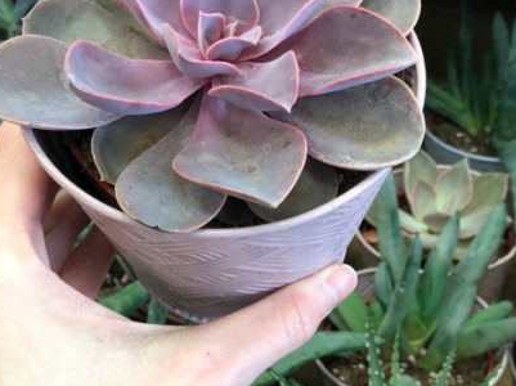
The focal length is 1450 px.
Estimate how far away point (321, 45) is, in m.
0.466
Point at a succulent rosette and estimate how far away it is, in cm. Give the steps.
Pixel: (220, 54)
Edges: (3, 45), (413, 62)
Span in the image = √((413 − 3)² + (62 − 45)²) = 410 px
Real span ≈ 13.1 cm
Depth = focal length × real span ÷ span in the image = 1450 × 13.1 ÷ 410 = 46.3 cm
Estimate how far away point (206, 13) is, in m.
0.454
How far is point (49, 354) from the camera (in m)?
0.489
